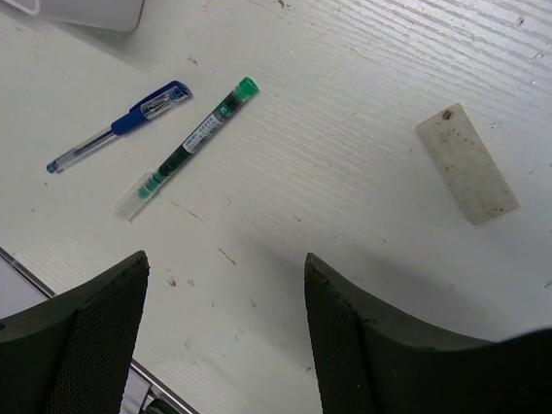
How far is the eraser at column 481, row 191 from where the picture was taken?
Options: 74.2 centimeters | 17.1 centimeters | 35.6 centimeters | 8.2 centimeters
17.1 centimeters
how long the eraser at column 481, row 191 is?
Options: 3.5 centimeters | 8.5 centimeters | 5.4 centimeters | 2.2 centimeters
5.4 centimeters
What distance separates the blue pen from the camera?
Options: 47.0 centimeters | 191.5 centimeters | 23.3 centimeters | 94.9 centimeters
23.3 centimeters
